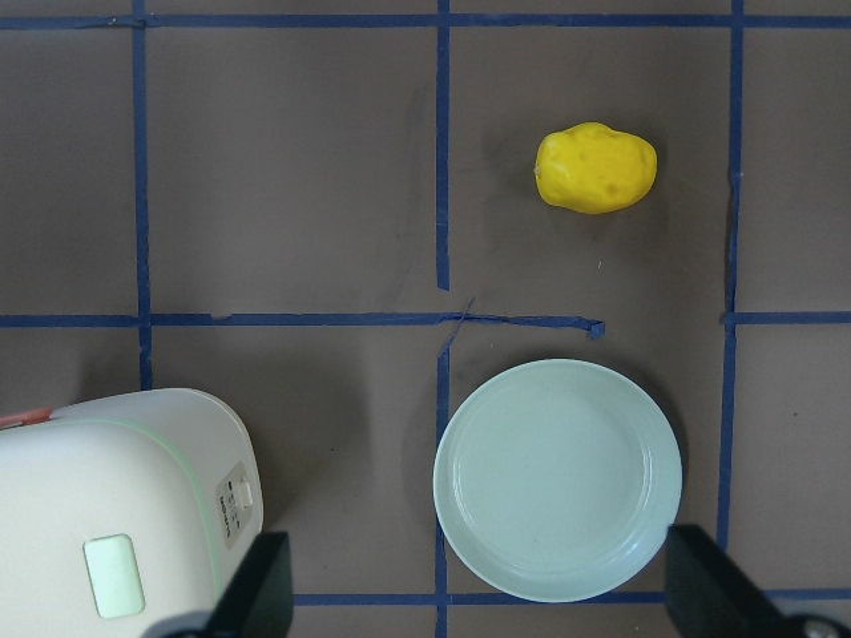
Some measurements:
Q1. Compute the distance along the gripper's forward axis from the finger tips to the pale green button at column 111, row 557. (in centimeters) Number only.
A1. 16.4

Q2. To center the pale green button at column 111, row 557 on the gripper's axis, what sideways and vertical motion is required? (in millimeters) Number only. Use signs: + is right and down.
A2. -184, 86

